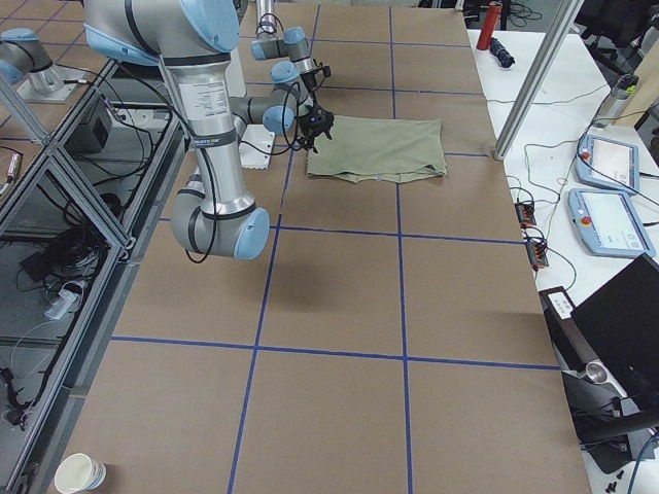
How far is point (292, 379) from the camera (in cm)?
97.2
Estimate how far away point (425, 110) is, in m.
1.615
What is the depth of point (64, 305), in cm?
184.8
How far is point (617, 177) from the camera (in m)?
1.487
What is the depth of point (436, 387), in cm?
96.2
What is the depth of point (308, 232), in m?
1.241
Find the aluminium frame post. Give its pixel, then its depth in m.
(566, 15), 1.011 m
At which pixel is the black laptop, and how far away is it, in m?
(619, 321), 0.875 m
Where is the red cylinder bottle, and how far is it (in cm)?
(491, 15), 195.0 cm
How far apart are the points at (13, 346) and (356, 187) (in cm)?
173.7
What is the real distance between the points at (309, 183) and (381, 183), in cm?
25.8
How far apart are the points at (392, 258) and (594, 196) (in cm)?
88.0
